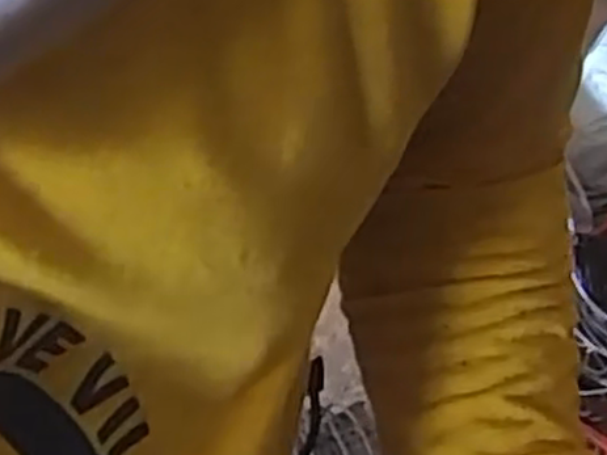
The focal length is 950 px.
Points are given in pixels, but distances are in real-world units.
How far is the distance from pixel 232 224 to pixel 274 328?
5.1 cm

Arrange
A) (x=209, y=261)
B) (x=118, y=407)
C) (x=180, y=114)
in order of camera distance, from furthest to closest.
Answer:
1. (x=118, y=407)
2. (x=209, y=261)
3. (x=180, y=114)

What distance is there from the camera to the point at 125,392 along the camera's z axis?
0.259 metres

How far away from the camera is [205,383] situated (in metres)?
0.271

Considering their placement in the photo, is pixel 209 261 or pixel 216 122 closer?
pixel 216 122

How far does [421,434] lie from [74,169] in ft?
0.652

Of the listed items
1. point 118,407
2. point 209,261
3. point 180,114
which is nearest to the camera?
point 180,114

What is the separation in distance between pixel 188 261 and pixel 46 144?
0.147 feet

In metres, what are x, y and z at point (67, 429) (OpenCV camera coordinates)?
(-0.056, 0.048, 0.248)

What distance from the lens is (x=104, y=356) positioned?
25.0 cm

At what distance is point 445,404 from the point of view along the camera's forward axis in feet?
1.136

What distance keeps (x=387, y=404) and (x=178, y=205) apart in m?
0.190

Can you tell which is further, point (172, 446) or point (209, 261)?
point (172, 446)

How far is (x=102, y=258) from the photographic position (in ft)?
0.702

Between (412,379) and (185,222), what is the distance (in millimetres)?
172

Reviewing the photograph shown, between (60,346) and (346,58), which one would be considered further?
(60,346)

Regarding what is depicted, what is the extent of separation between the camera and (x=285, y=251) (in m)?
0.238

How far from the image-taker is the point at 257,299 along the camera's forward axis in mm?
246

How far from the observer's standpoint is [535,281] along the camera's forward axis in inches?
14.10

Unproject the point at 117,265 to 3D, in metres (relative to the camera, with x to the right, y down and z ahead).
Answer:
(-0.039, 0.008, 0.216)

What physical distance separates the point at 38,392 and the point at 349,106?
99 mm

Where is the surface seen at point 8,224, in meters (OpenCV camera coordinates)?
(-0.056, -0.001, 0.199)

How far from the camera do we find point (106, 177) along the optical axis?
0.661 feet
